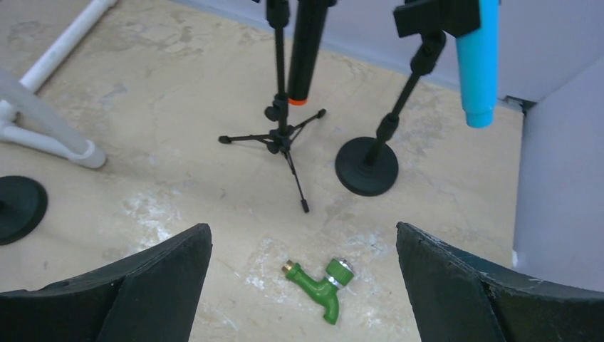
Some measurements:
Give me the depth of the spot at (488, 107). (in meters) I'd estimate 0.291 meters.
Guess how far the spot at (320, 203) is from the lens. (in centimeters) Looks like 51.2 centimeters.
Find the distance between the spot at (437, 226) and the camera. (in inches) About 20.0 inches from the camera.
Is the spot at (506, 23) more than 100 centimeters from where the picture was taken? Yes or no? No
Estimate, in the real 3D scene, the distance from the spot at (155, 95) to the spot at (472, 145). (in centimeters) The distance is about 60.2 centimeters.
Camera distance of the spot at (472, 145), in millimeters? The depth is 575 millimeters.
